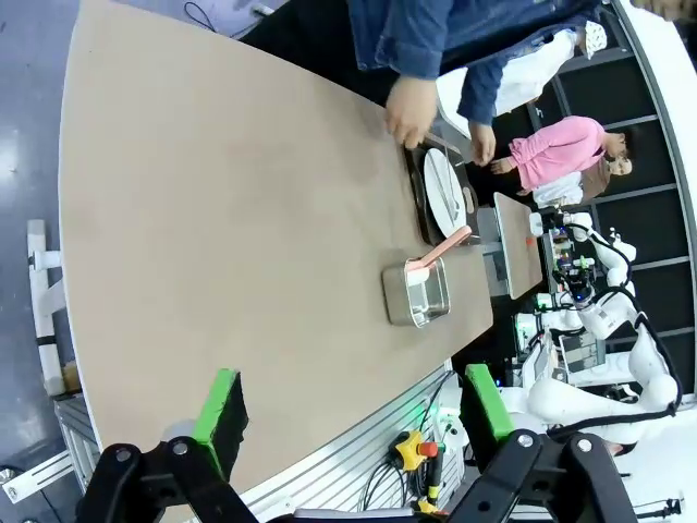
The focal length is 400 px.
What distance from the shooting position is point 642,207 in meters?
3.834

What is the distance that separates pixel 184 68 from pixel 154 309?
11.81 inches

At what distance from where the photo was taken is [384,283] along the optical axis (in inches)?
27.78

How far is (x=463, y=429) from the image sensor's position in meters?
1.090

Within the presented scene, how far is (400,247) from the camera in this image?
0.791 metres

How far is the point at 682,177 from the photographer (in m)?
3.314

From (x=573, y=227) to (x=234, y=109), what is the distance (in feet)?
3.931

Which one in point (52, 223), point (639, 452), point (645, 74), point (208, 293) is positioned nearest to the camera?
point (208, 293)

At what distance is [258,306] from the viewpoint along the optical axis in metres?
0.473

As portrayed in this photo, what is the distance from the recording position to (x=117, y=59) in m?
0.347

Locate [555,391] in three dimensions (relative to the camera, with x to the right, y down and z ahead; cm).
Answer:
(55.1, 32.8, 91.5)

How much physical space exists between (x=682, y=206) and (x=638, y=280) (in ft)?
3.590

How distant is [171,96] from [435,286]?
2.044 feet

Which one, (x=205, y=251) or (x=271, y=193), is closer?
(x=205, y=251)

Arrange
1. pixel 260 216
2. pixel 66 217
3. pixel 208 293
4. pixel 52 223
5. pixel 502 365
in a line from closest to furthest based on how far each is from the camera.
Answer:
pixel 66 217, pixel 208 293, pixel 260 216, pixel 52 223, pixel 502 365

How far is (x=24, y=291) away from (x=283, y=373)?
921mm

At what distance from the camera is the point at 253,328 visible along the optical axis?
1.515 feet

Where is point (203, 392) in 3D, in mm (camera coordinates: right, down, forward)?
(-154, 133, 388)

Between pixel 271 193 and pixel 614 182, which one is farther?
pixel 614 182

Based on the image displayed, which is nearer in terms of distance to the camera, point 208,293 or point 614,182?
point 208,293

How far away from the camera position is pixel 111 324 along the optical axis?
321 millimetres

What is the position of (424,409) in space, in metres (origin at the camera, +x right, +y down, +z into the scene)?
(0.217, 0.404, 1.068)

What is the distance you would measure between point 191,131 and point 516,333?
6.625 ft
